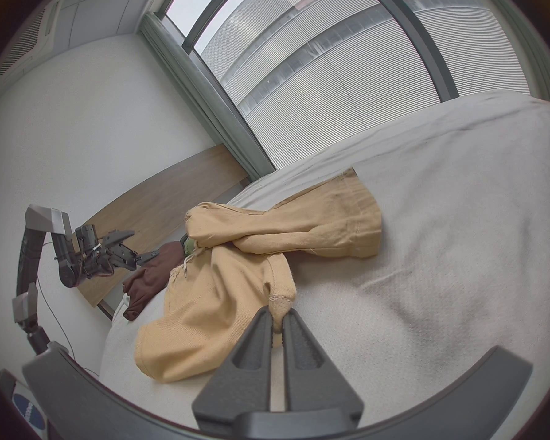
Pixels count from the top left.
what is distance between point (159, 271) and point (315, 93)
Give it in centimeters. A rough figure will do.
131 centimetres

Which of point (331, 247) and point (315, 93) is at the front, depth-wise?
Point (331, 247)

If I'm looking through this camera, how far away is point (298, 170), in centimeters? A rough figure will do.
67 centimetres

